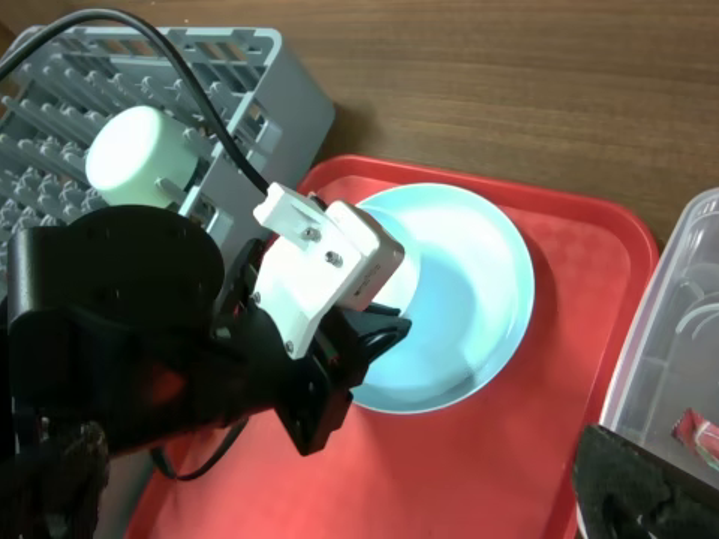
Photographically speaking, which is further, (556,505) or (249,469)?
(249,469)

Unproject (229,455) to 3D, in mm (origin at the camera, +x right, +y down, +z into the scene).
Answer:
(-107, 153, 394)

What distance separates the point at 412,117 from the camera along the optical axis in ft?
1.51

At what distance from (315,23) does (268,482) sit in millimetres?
498

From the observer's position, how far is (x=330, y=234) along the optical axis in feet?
0.75

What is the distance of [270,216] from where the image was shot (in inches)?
9.15

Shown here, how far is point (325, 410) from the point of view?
241 millimetres

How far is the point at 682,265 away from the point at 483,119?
0.23 meters

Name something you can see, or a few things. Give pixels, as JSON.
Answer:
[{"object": "clear plastic tub", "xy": [658, 345]}]

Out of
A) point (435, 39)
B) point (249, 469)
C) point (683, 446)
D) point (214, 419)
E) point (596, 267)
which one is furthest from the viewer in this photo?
point (435, 39)

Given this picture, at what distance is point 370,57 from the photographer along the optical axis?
1.684 feet

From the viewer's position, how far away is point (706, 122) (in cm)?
36.0

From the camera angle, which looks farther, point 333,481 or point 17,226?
point 17,226

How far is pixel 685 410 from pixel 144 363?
0.30m

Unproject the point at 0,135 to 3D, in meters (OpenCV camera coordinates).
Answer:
(-0.480, -0.179, 0.625)

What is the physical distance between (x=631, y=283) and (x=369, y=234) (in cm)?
21.1

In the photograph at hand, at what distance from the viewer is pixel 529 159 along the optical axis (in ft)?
1.31

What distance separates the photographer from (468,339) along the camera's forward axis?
14.05 inches
